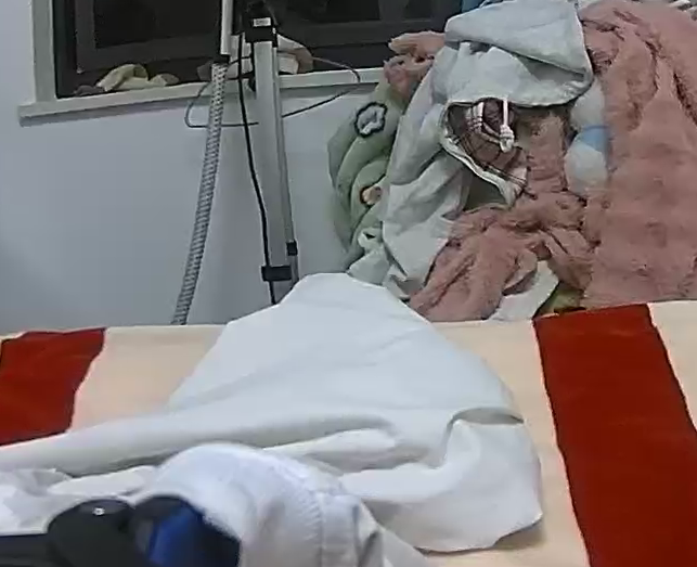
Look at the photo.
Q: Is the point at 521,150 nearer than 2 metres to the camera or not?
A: Yes
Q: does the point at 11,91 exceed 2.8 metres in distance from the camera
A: No
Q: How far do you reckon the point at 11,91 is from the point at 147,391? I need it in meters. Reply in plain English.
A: Somewhere around 1.474 metres.
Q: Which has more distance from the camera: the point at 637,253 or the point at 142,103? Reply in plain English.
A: The point at 142,103, by depth.
